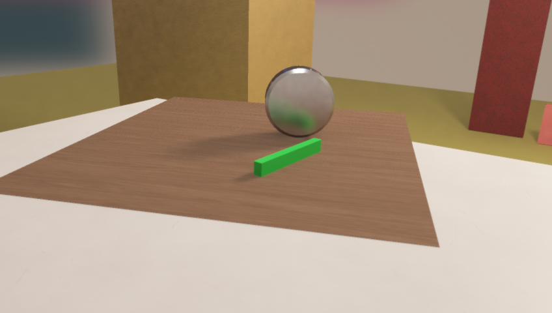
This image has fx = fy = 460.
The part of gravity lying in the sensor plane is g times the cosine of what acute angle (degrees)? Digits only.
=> 19
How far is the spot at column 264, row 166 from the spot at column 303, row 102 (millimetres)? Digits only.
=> 143
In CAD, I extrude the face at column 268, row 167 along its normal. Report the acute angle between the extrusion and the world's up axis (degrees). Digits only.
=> 90
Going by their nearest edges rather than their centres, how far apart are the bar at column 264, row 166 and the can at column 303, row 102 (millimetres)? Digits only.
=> 44
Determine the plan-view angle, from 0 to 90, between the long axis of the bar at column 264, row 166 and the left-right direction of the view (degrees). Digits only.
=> 53
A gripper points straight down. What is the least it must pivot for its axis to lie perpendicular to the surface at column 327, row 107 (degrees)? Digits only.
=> 90
